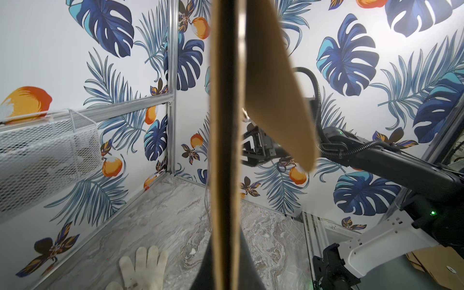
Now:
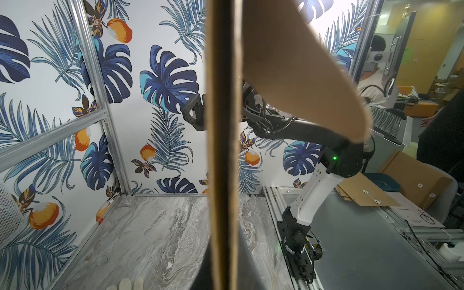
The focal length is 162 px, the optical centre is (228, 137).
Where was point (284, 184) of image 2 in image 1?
[329, 217]
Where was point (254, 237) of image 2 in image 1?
[283, 261]
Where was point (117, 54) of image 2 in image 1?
[193, 47]
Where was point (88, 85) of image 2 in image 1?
[165, 71]
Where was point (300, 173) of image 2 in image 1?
[354, 212]
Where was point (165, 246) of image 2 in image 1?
[193, 232]
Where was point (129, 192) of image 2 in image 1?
[173, 172]
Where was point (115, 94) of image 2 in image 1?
[183, 82]
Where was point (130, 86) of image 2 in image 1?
[197, 78]
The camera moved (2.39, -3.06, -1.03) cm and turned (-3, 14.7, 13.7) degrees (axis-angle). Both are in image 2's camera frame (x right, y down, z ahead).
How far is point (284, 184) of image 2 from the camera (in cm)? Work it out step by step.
In image 1: (329, 217)
Lens distortion: small, but non-square pixels can throw off triangulation
Depth ≈ 88.8 cm
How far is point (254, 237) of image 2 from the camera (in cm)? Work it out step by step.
In image 1: (283, 261)
Lens distortion: small, but non-square pixels can throw off triangulation
Depth ≈ 64.7 cm
